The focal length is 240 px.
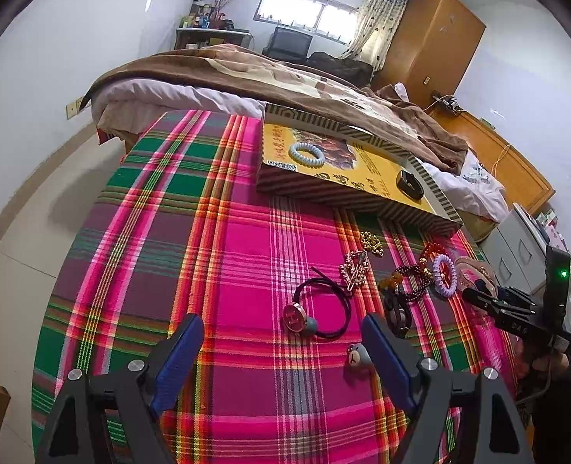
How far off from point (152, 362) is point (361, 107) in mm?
1332

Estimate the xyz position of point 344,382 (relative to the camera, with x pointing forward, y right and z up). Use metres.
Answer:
(0.139, 0.042, -0.104)

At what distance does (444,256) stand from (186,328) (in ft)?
0.946

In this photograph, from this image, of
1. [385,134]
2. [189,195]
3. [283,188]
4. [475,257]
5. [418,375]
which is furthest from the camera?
[385,134]

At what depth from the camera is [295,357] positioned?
144 mm

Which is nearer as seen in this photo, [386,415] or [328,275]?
[386,415]

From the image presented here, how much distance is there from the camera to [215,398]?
0.110 m

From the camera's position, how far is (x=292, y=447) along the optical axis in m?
0.099

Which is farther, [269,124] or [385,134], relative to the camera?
[385,134]

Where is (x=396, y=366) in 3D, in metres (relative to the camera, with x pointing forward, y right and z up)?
(0.072, 0.042, -0.049)

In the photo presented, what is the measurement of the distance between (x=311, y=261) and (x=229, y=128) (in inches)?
10.31

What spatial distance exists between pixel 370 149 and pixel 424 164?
50.4 centimetres

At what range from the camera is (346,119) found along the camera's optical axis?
74.6 cm

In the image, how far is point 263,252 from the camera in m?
0.199

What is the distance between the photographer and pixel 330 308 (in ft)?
0.587

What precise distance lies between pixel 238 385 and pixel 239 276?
81 mm

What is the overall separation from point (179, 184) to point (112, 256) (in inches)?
4.09

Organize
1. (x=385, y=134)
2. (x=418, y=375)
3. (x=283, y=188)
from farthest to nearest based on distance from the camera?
(x=385, y=134) → (x=283, y=188) → (x=418, y=375)

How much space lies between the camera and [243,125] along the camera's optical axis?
14.51 inches

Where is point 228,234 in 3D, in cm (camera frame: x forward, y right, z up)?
(20.1, -4.9, -0.2)

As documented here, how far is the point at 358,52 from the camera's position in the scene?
82.78 inches

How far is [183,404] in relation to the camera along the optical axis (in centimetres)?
10.1

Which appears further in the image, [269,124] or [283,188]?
[269,124]
